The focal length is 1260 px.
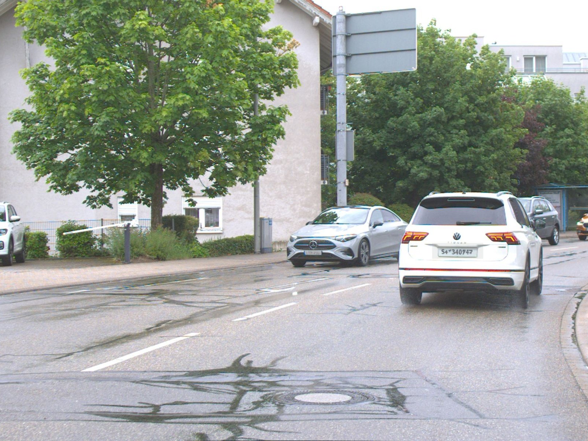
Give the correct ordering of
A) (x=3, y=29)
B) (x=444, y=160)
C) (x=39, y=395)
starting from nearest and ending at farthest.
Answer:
(x=39, y=395)
(x=3, y=29)
(x=444, y=160)

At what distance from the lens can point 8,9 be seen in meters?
44.5

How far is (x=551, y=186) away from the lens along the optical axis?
62.6 m

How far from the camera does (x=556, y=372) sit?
11.4m

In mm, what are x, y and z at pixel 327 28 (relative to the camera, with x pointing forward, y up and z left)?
(45712, 6925, -1236)

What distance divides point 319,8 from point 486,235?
1140 inches

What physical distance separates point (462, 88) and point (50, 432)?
43.8m

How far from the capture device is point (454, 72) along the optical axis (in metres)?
51.0

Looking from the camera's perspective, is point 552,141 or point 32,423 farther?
point 552,141

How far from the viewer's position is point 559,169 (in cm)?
6102

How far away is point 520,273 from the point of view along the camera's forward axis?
16.5m

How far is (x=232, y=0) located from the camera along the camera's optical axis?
1451 inches

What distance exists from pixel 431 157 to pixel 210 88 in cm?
2138

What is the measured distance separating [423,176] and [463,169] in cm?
186

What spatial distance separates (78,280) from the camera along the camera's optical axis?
23.8m

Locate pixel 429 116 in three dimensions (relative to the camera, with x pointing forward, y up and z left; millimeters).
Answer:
(49944, 4097, -5362)

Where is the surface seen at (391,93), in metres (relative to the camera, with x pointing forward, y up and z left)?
(50.12, 5.03, -3.88)

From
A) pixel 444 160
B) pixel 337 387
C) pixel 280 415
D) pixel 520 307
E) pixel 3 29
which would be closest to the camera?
pixel 280 415

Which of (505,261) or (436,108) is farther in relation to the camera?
(436,108)

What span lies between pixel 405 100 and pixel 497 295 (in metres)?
33.2

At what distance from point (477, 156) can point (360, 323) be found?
35237 mm

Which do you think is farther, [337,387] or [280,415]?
[337,387]

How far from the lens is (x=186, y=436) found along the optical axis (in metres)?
8.15
